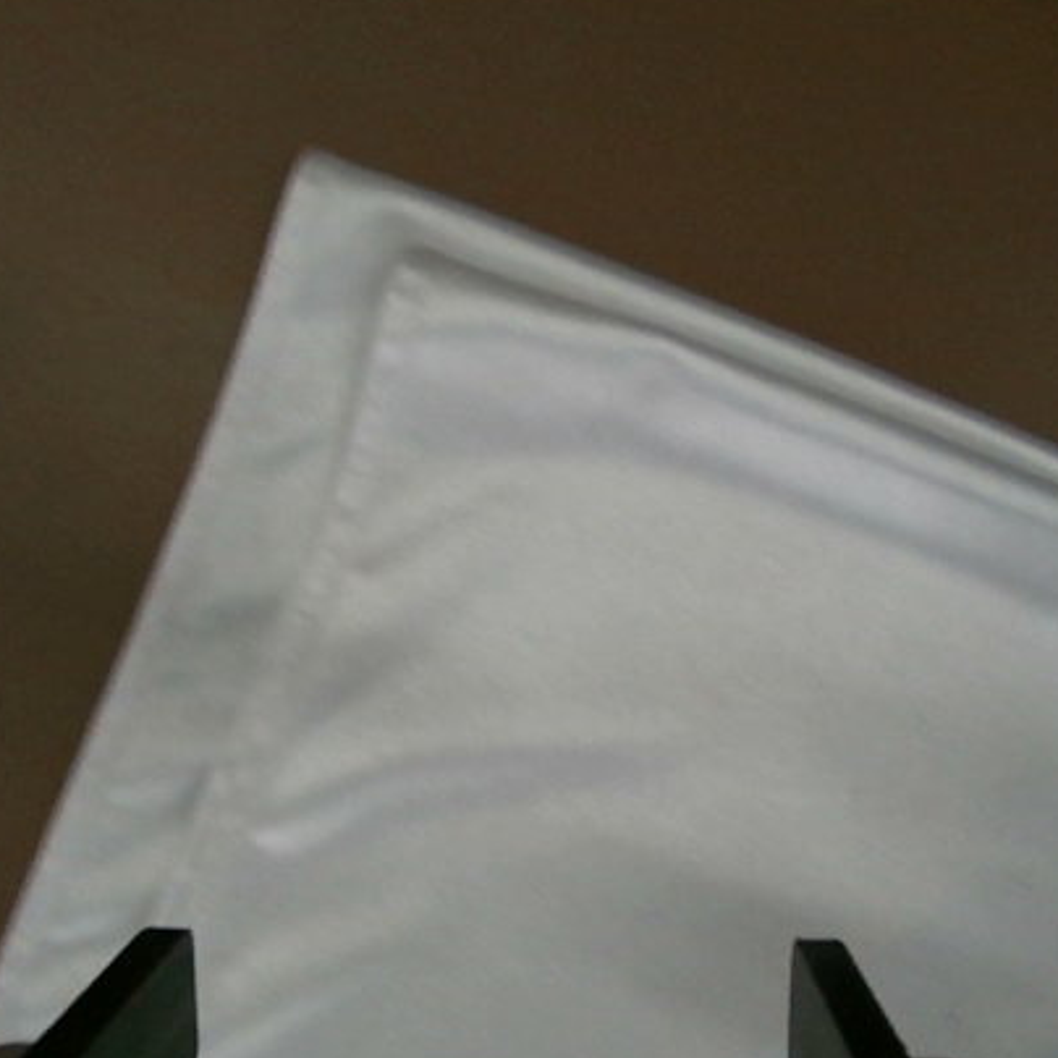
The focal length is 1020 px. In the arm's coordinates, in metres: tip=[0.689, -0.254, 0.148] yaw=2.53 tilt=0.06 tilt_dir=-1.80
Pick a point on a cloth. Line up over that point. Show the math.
Cloth: at (598, 648)
Spot straight below the gripper: (536, 790)
Error right in the picture ≈ 0.020 m
Error up in the picture ≈ 0.043 m
Picture right, in the arm's axes = (cos(yaw), sin(yaw)) = (cos(2.53), sin(2.53)) = (-0.819, 0.574)
Picture up, in the arm's axes = (-sin(yaw), cos(yaw)) = (-0.574, -0.819)
Move = error right · picture right + error up · picture up = 0.020 · (-0.819, 0.574) + 0.043 · (-0.574, -0.819) = (-0.041, -0.024) m
Goal = tip + move = (0.689, -0.254) + (-0.041, -0.024) = (0.648, -0.278) m
Distance to move = √((-0.041)² + (-0.024)²) = 0.048 m
Lined up to begin with (within 0.02 m)? 0.048 ≥ 0.02, so no
